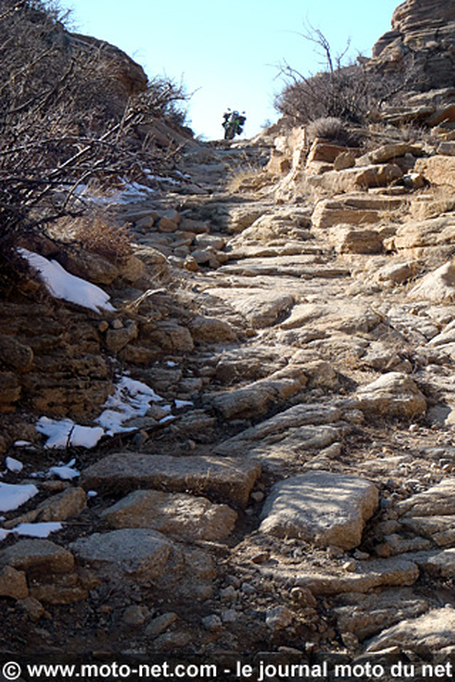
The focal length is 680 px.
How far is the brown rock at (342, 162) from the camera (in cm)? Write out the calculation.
Edge pixels: (334, 161), (355, 161)
True size ≈ 32.4 cm
Size in the image = 355 − 334 = 21 px
Depth = focal length × true size / size in the image = 680 × 32.4 / 21 = 1049.1 cm
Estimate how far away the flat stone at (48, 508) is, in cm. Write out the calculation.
Edge pixels: (7, 528), (82, 488)
True size ≈ 39.9 cm
Size in the image = √((82 − 7)² + (528 − 488)²) = 85 px
Depth = focal length × true size / size in the image = 680 × 39.9 / 85 = 319.2 cm
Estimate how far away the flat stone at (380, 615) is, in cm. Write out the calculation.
Edge pixels: (335, 621), (428, 608)
True size ≈ 36.2 cm
Size in the image = √((428 − 335)² + (621 − 608)²) = 94 px
Depth = focal length × true size / size in the image = 680 × 36.2 / 94 = 261.9 cm
